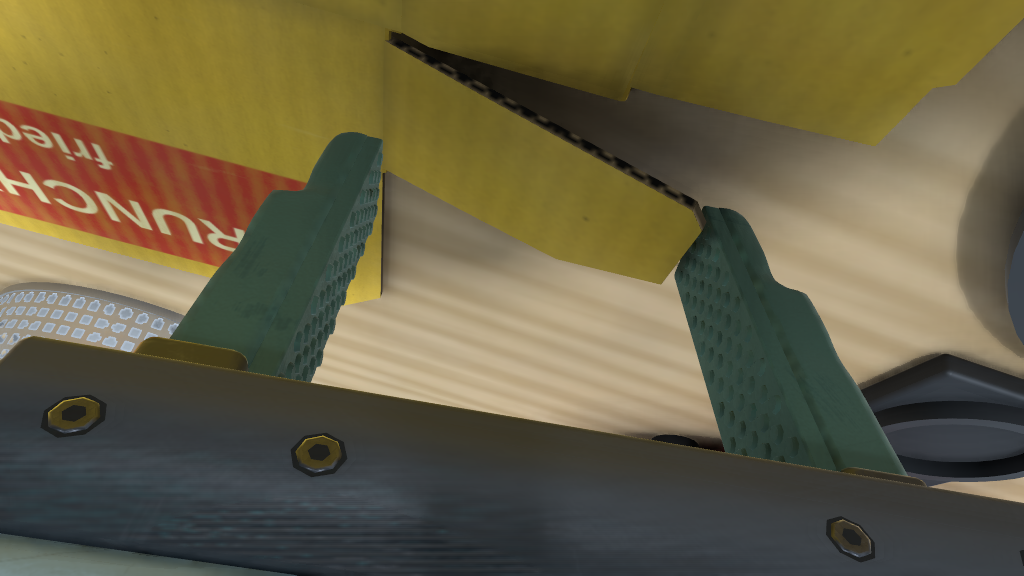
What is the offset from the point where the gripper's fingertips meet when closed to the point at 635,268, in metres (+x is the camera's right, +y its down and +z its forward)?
(0.023, 0.013, 0.005)

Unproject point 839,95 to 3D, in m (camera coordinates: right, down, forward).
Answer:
(0.064, -0.037, 0.130)

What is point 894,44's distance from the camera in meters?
0.119

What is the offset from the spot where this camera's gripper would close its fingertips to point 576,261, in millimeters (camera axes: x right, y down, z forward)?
(10, 11, 14)

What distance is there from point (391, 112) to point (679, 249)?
2.90 inches

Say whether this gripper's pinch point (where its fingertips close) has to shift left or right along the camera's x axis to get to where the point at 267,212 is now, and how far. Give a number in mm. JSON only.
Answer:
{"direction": "left", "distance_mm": 46}

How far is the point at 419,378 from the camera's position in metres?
0.313

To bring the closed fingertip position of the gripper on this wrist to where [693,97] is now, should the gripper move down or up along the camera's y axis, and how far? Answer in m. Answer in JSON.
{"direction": "up", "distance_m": 0.022}

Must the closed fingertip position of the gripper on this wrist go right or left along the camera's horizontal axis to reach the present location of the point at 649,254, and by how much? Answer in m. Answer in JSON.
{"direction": "right", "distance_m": 0.025}

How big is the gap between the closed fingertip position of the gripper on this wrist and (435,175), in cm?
3.2

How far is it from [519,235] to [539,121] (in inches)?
1.50

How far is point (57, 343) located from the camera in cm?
6.3

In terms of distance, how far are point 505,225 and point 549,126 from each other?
37 millimetres

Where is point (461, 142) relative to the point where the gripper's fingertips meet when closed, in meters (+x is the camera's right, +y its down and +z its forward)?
(-0.017, -0.016, 0.002)

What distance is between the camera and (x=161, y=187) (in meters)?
0.207

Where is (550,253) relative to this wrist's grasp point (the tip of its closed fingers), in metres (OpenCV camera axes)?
(0.004, 0.009, 0.017)

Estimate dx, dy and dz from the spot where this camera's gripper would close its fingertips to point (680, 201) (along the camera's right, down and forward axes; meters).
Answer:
(0.028, 0.000, -0.017)

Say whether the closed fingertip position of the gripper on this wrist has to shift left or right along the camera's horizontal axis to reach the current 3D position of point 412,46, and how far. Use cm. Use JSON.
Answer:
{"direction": "left", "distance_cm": 2.7}

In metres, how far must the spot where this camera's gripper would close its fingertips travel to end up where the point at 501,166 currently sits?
0.013

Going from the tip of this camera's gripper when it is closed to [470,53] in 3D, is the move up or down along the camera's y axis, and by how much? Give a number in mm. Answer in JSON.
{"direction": "up", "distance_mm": 31}
